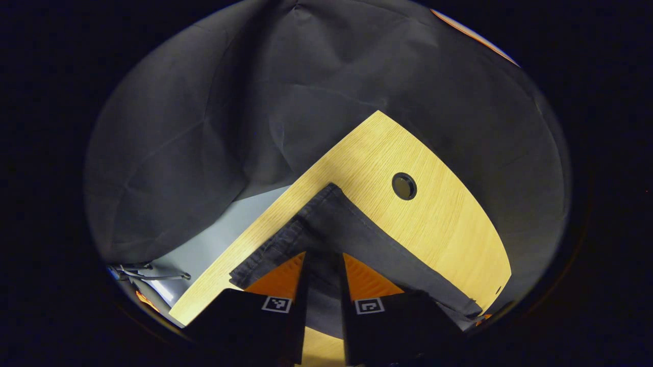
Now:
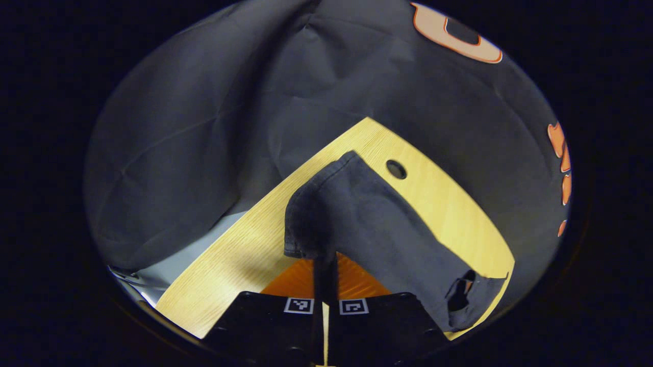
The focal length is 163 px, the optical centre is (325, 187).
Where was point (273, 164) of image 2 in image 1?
[280, 153]
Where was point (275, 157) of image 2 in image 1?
[279, 148]
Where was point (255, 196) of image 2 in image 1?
[262, 180]
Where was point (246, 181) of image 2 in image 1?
[251, 168]
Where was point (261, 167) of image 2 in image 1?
[264, 155]
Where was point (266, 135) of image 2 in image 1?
[264, 127]
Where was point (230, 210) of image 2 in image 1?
[239, 195]
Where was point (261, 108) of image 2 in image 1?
[255, 103]
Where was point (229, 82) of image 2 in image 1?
[215, 86]
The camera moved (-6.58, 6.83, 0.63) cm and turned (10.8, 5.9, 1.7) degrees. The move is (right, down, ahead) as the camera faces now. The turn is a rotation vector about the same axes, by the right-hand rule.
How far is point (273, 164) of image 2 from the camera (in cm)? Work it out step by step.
In image 1: (280, 153)
Lens distortion: too large to triangulate
Depth ≈ 67.0 cm
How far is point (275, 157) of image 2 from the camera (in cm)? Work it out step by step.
In image 1: (279, 148)
Lens distortion: too large to triangulate
Depth ≈ 63.0 cm
